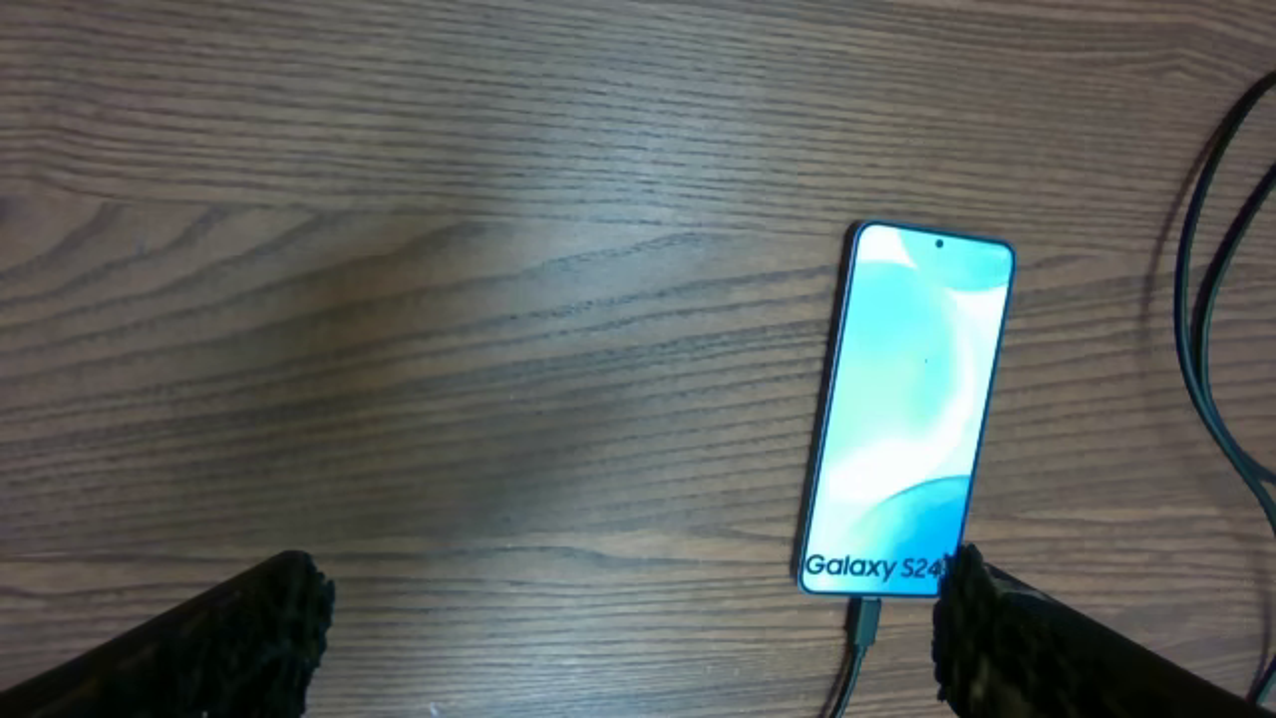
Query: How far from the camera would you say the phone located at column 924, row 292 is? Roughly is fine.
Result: The depth is 26 centimeters.
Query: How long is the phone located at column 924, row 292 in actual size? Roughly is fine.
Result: Maybe 16 centimeters.
